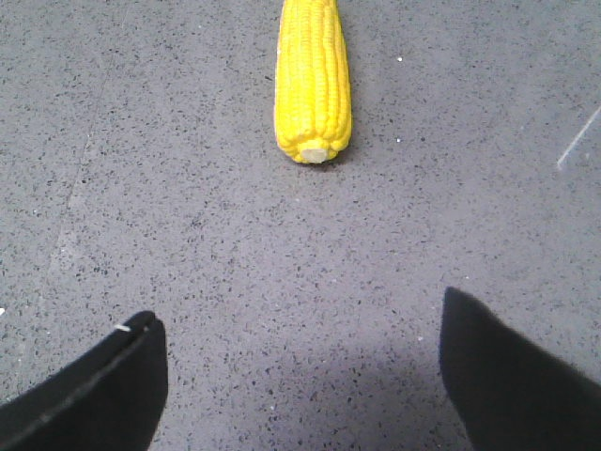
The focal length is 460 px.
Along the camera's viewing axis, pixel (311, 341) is 10.3 in out.
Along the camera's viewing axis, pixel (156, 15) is 15.6 in out.
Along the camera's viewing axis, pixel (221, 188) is 12.3 in out.
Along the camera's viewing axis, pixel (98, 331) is 10.4 in out.
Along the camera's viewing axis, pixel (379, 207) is 12.1 in out.
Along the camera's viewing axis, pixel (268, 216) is 11.9 in out.
